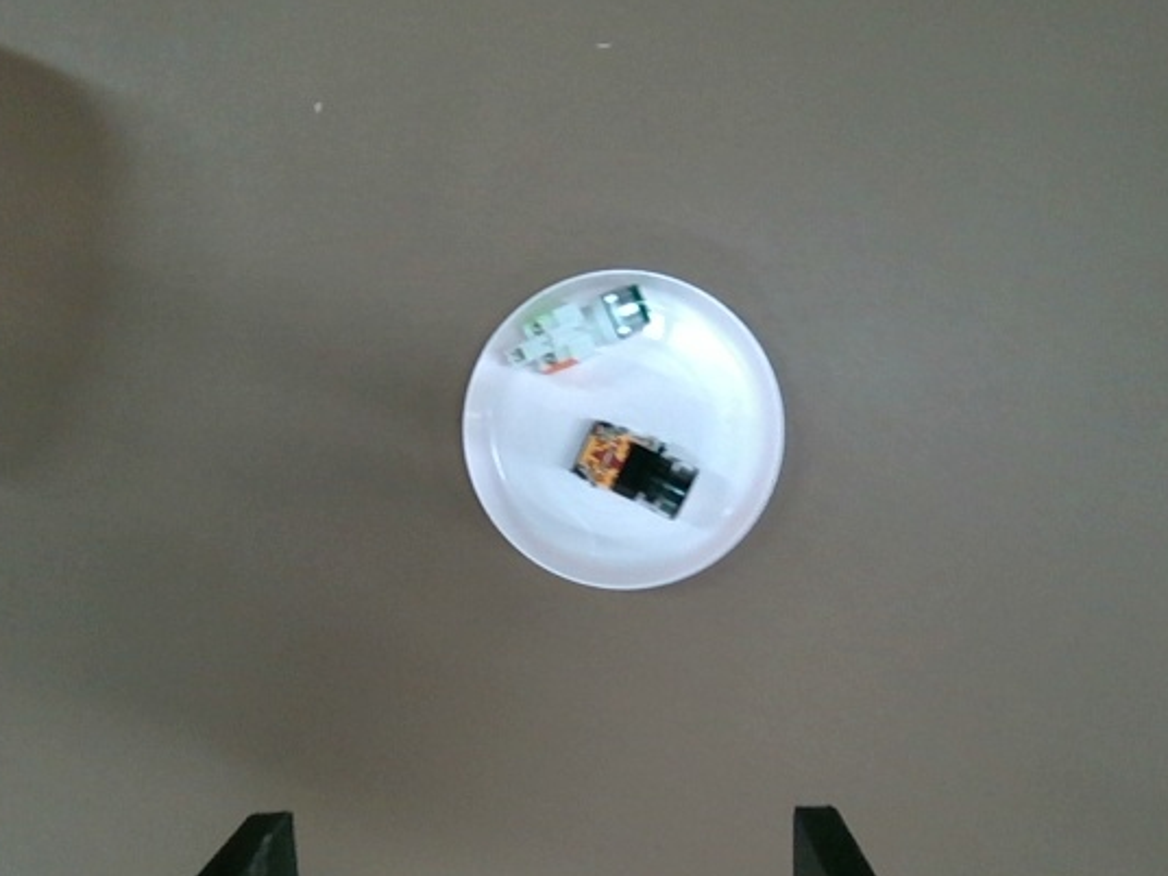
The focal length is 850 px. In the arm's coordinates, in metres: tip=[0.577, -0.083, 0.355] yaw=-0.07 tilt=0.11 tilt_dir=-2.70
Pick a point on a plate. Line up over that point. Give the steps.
Plate: at (694, 384)
Going straight down, the gripper lands at: (632, 517)
Offset right in the image ≈ 0.036 m
Offset up in the image ≈ 0.079 m
Image right, in the arm's axes = (cos(yaw), sin(yaw)) = (cos(-0.07), sin(-0.07)) = (0.998, -0.070)
Image up, in the arm's axes = (-sin(yaw), cos(yaw)) = (0.070, 0.998)
Move = offset right * image right + offset up * image up = 0.036 * (0.998, -0.070) + 0.079 * (0.070, 0.998) = (0.041, 0.076) m
Target = tip + move = (0.577, -0.083) + (0.041, 0.076) = (0.618, -0.007) m
Length of the move = sqrt(0.041^2 + 0.076^2) = 0.086 m
Lined up already (within 0.02 m)? 0.086 >= 0.02, so no
